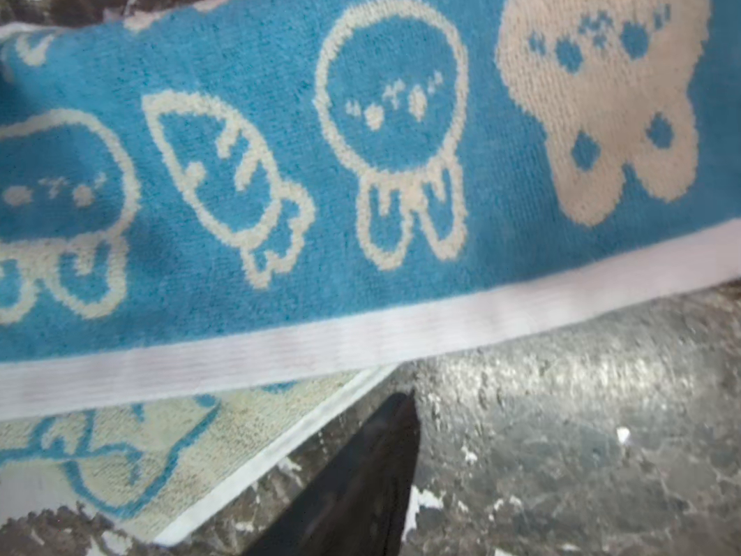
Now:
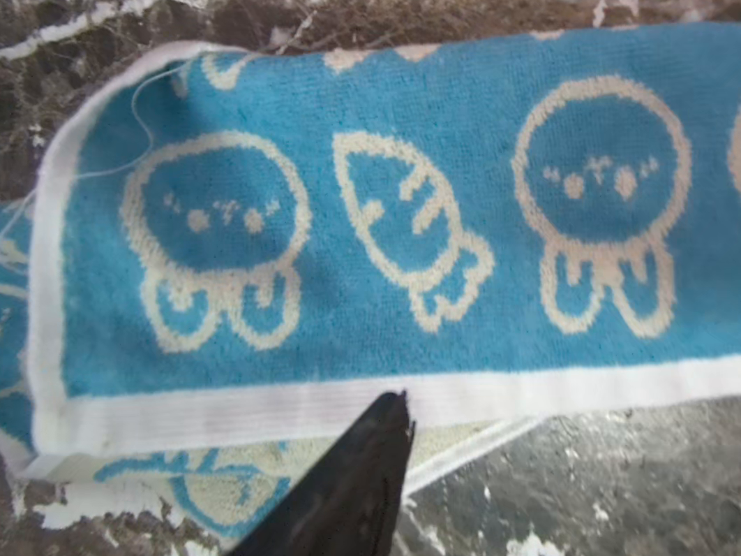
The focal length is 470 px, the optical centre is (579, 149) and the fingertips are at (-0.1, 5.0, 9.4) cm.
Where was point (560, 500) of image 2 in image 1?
[430, 446]
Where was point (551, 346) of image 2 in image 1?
[367, 284]
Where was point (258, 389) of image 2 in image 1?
[82, 357]
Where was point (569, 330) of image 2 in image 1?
[385, 266]
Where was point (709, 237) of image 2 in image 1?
[487, 140]
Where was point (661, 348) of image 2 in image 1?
[466, 272]
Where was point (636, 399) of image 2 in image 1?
[462, 329]
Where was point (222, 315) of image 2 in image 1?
[39, 284]
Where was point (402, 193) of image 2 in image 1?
[220, 151]
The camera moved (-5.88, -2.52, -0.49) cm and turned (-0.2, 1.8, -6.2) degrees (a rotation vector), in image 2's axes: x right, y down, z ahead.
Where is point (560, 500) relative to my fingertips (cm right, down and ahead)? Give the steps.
Match in image 1: (430, 446)
Lens distortion: small
Without the rotation = (430, 446) rotated by (0.2, -1.8, 6.2) degrees = (382, 428)
Parallax in x = 382 - 560 = -178 px
Pixels from centre = 382 - 579 = -197 px
Depth = (focal length × move right - pixels from centre × move ahead) / parallax = (470 × (-5.88) - (-197) × (-0.49)) / (-178) = (-2763.6 - 96.53) / (-178) = -2860.13 / (-178) = 16.1 cm
Right of the camera ≈ -0.7 cm
Down from the camera ≈ 11.2 cm
From the fingertips = (right, down, depth) - fingertips = (-0.7, 11.2, 16.1) - (-0.1, 5.0, 9.4) = (-0.6, 6.2, 6.7) cm
Would closing now pinch that exact spot? no
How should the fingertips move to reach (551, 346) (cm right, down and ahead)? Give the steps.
Match in image 1: (367, 284)
Lens distortion: small
Without the rotation = (367, 284) rotated by (0.2, -1.8, 6.2) degrees = (336, 259)
Parallax in x = 336 - 551 = -215 px
Pixels from centre = 336 - 579 = -243 px
Depth = (focal length × move right - pixels from centre × move ahead) / parallax = (470 × (-5.88) - (-243) × (-0.49)) / (-215) = (-2763.6 - 119.07) / (-215) = -2882.67 / (-215) = 13.4 cm
Right of the camera ≈ -0.8 cm
Down from the camera ≈ 5.2 cm
From the fingertips = (right, down, depth) - fingertips = (-0.8, 5.2, 13.4) - (-0.1, 5.0, 9.4) = (-0.7, 0.2, 4.0) cm
Would closing now pinch that exact spot? no
